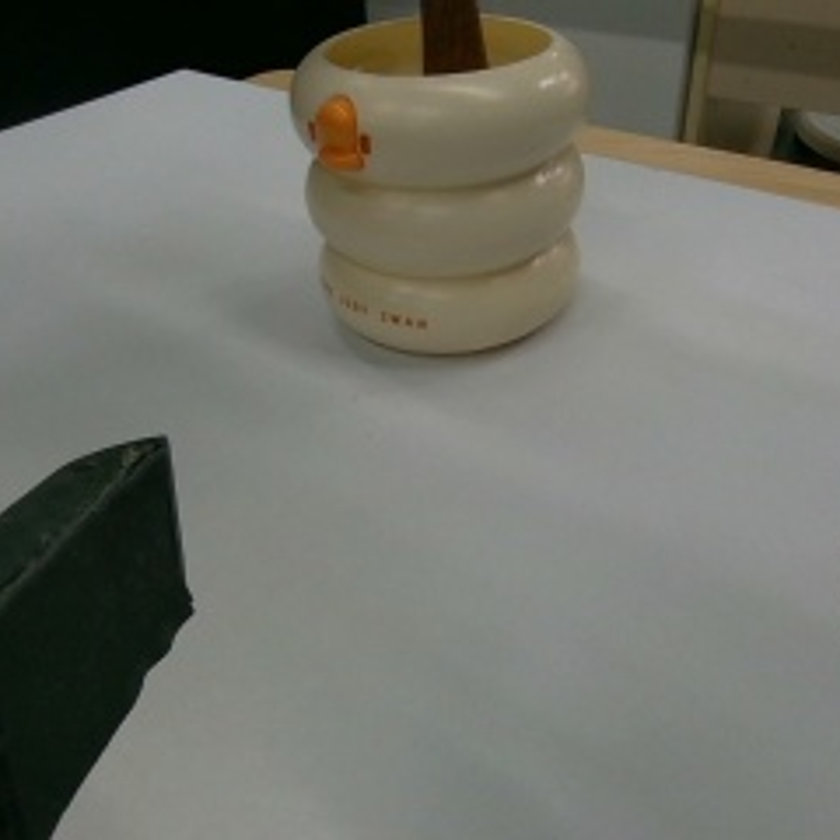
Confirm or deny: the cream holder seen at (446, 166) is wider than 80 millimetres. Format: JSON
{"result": true}
